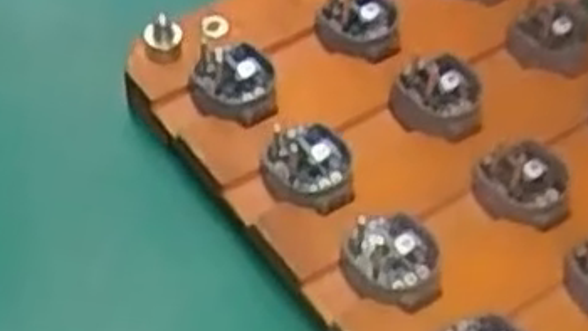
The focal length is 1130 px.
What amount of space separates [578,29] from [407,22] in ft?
0.187

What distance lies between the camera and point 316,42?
37.7 cm

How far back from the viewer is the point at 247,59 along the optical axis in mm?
358

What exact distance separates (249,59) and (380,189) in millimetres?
59

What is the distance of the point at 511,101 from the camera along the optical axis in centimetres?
36.2

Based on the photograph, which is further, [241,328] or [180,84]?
[180,84]

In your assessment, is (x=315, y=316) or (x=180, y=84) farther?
(x=180, y=84)

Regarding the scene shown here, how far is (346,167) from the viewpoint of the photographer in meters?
0.335

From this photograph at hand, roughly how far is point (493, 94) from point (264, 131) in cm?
7.4

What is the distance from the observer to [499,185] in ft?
1.099

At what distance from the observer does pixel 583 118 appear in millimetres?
360

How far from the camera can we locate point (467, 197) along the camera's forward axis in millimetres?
337

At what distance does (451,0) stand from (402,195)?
85 millimetres

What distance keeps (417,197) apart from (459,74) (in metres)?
0.045

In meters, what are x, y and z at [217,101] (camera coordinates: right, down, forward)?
(-0.024, -0.020, 0.350)

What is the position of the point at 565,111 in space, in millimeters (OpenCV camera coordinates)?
(86, -17, 361)

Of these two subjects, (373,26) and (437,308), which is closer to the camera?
(437,308)

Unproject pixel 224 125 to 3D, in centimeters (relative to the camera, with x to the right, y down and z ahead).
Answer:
(-2.1, -1.2, 34.8)

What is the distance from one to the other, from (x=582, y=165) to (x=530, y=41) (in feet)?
0.172

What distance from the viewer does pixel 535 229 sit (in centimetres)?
33.0

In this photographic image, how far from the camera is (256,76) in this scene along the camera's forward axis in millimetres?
356
